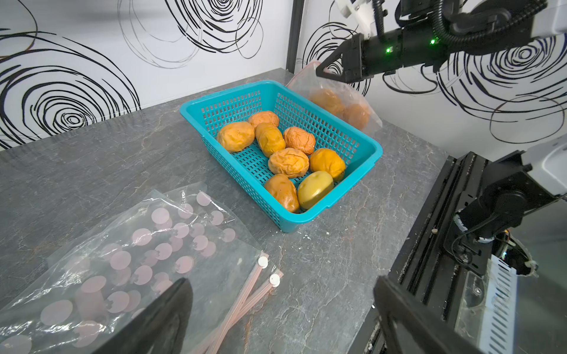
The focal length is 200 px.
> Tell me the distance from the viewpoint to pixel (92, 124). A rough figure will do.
Roughly 49 centimeters from the viewpoint.
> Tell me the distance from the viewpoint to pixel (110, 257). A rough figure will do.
Roughly 29 centimeters from the viewpoint.
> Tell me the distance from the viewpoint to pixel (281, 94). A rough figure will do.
Roughly 52 centimeters from the viewpoint.
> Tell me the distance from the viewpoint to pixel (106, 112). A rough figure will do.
Roughly 51 centimeters from the viewpoint.
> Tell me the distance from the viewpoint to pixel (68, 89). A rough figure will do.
Roughly 45 centimeters from the viewpoint.
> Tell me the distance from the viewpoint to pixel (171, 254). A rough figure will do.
Roughly 31 centimeters from the viewpoint.
